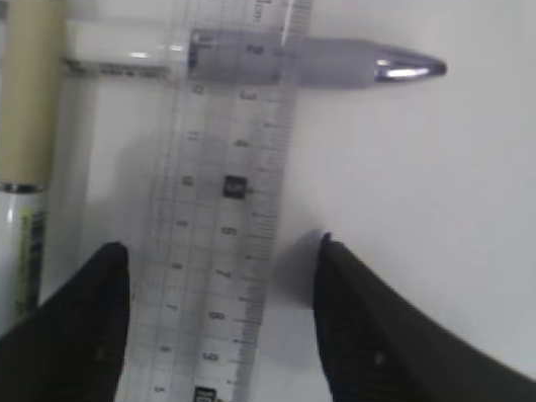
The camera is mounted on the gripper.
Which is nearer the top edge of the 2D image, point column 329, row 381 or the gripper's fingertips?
The gripper's fingertips
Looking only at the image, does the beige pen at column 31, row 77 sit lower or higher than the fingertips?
Higher
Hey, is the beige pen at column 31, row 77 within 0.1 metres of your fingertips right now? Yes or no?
Yes
